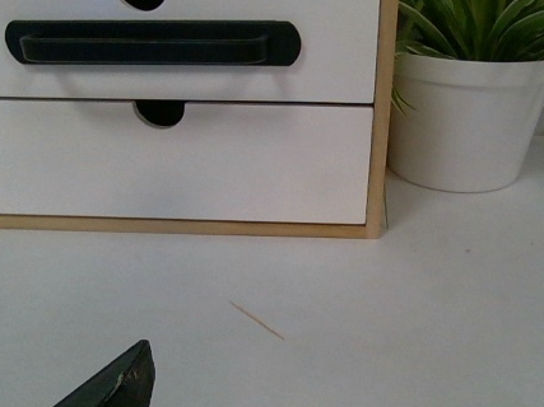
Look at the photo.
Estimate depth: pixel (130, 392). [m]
0.09

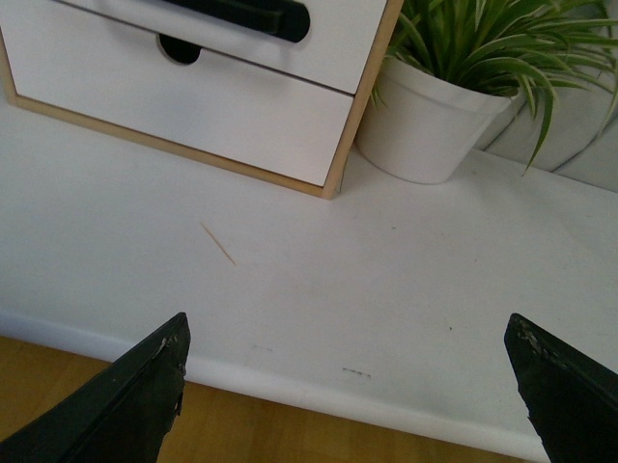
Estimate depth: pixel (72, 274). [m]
0.27

